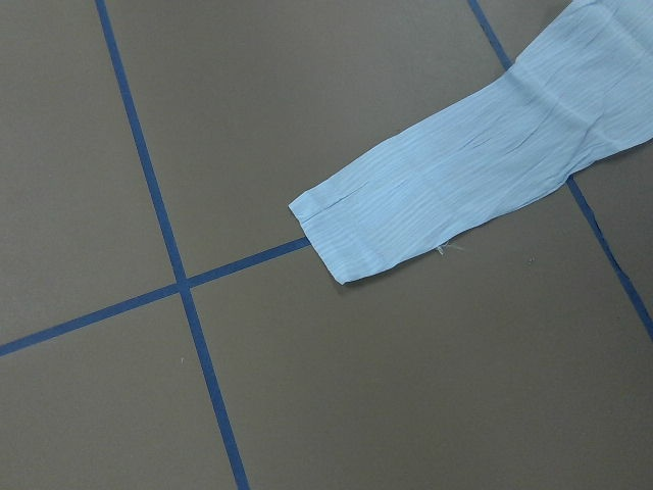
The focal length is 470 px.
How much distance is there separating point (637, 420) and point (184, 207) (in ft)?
1.545

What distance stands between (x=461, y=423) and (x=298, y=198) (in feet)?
0.859

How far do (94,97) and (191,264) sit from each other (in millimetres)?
221

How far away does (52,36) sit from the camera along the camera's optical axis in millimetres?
534

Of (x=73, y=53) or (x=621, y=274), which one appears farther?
(x=73, y=53)

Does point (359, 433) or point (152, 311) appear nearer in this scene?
point (359, 433)

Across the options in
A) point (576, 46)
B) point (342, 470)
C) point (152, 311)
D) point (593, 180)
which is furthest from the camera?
point (576, 46)

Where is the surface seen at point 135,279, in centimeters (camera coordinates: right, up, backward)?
(-18.7, -3.1, -46.3)

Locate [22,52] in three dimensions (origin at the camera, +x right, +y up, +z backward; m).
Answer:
(-0.341, 0.219, -0.529)

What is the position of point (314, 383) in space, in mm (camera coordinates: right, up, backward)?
(-11, -125, -437)

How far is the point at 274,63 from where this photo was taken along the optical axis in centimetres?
52.3

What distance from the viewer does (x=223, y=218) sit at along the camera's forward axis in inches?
18.81

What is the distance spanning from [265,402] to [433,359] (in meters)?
0.159

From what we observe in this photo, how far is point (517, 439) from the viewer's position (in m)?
0.423

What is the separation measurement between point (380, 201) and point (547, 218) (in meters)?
0.168

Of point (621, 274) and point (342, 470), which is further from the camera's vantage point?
point (621, 274)

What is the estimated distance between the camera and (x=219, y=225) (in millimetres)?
476

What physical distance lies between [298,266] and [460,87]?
263mm

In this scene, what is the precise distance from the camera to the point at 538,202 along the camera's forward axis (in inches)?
18.89

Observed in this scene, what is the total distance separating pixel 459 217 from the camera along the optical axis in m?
0.474

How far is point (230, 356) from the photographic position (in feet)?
1.454

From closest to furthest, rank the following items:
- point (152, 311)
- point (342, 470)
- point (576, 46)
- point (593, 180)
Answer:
point (342, 470), point (152, 311), point (593, 180), point (576, 46)

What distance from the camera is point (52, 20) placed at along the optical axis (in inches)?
21.24
